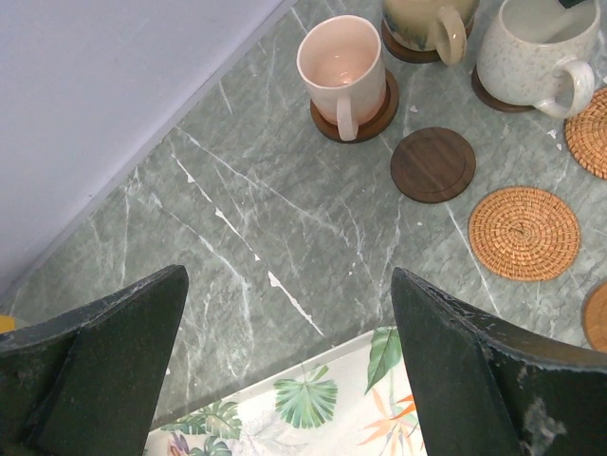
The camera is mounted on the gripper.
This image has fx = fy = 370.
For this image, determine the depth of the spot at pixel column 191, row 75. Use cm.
It's about 54.7 cm away.
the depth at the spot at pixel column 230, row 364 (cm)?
43.4 cm.
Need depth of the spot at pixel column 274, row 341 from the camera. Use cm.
That's 42.5 cm.
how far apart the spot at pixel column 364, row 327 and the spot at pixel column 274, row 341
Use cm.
Around 10.5 cm, point to point.
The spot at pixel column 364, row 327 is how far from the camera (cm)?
Roughly 39.8 cm.
